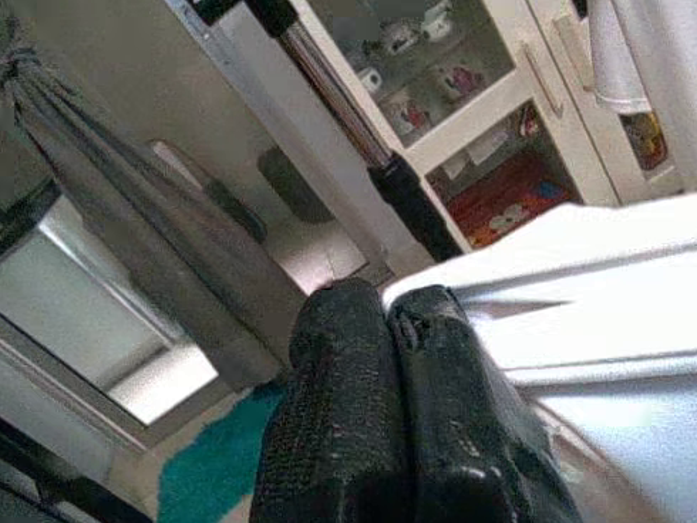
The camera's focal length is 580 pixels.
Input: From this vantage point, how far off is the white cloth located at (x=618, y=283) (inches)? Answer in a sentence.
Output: Its depth is about 3.5 in.
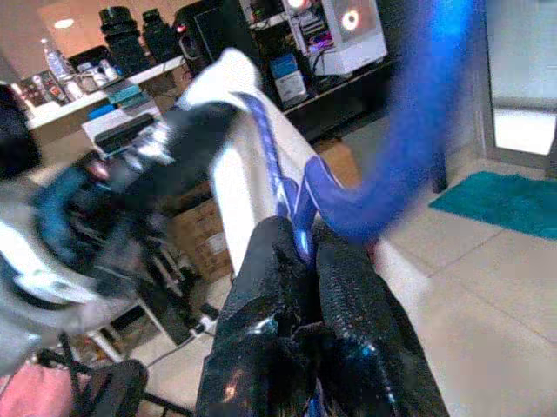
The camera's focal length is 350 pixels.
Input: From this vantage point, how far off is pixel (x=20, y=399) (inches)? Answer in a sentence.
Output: Its depth is about 32.8 in.
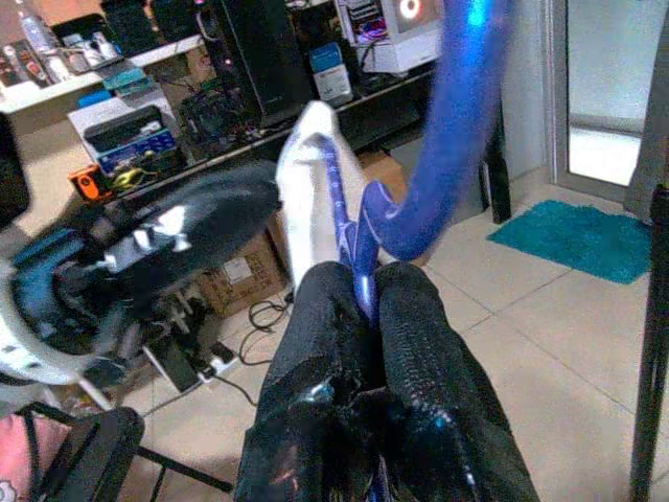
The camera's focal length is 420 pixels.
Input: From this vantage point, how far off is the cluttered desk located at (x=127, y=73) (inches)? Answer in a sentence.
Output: Its depth is about 52.0 in.
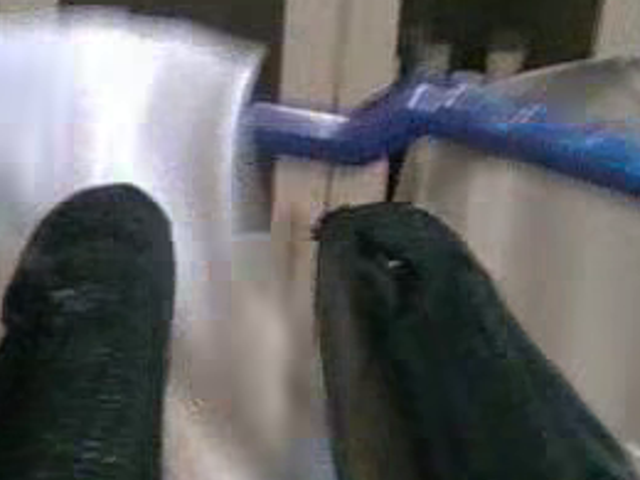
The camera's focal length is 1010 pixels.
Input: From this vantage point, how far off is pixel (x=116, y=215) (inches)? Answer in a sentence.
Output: Its depth is about 3.3 in.
